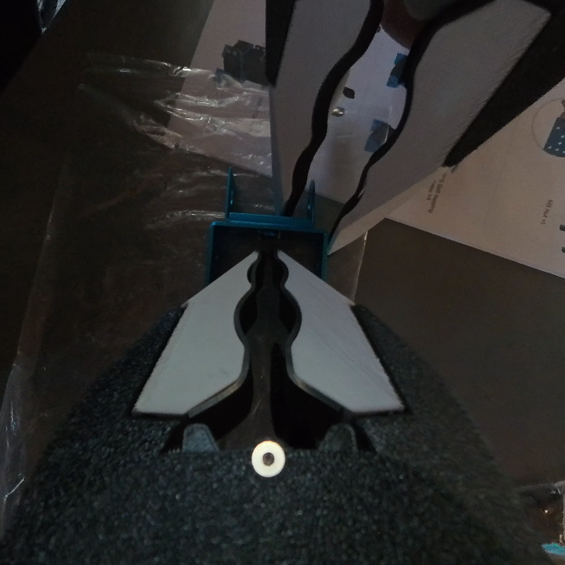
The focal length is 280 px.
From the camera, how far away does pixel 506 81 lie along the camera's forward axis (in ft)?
0.270

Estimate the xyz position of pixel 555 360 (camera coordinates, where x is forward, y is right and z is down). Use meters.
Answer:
(0.157, 0.147, 0.042)

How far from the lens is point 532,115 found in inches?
6.35

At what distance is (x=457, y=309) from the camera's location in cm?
15.8

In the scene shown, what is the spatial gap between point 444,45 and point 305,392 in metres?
0.105

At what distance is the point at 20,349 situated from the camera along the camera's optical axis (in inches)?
5.90

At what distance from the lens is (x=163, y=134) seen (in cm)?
15.6

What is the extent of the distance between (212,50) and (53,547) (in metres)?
0.210

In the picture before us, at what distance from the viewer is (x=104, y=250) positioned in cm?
15.3

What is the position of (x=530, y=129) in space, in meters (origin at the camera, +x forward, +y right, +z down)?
(0.161, 0.138, -0.085)

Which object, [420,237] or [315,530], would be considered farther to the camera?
[420,237]

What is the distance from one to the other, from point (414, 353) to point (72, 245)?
177mm

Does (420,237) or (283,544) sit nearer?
(283,544)

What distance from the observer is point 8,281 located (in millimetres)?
151

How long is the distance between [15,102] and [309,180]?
17.5 cm

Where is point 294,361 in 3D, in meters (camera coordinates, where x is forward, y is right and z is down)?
(0.076, 0.003, 0.021)

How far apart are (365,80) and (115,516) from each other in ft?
0.675

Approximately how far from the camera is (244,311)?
3.85 inches

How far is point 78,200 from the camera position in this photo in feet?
0.504

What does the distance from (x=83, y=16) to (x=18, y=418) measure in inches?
9.15
